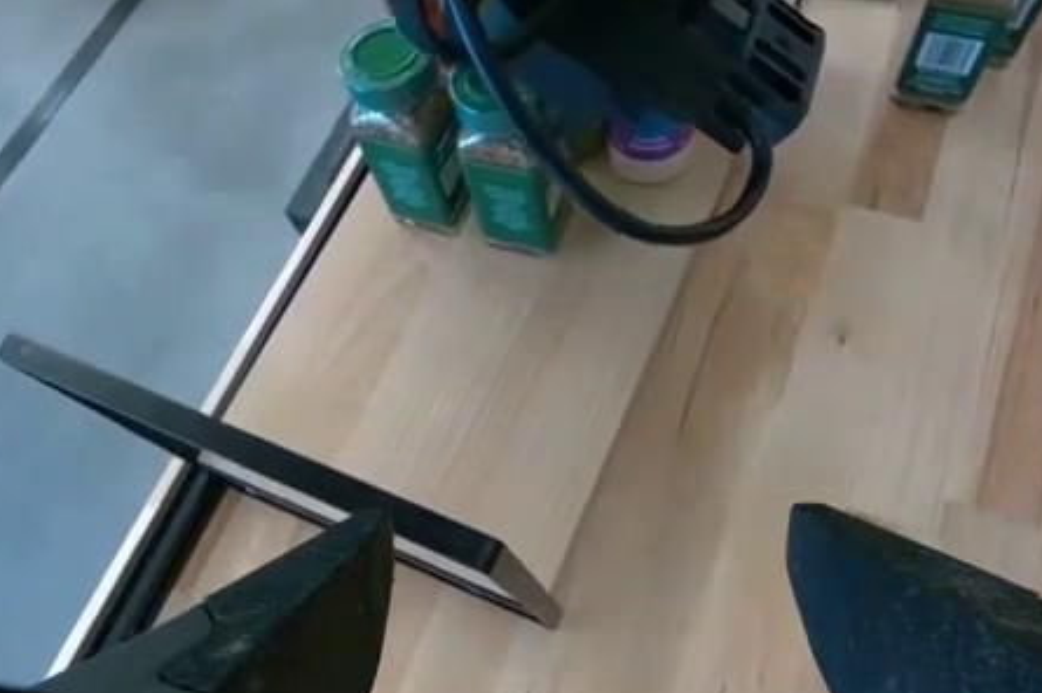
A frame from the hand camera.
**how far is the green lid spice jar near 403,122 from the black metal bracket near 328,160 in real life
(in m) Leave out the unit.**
0.625

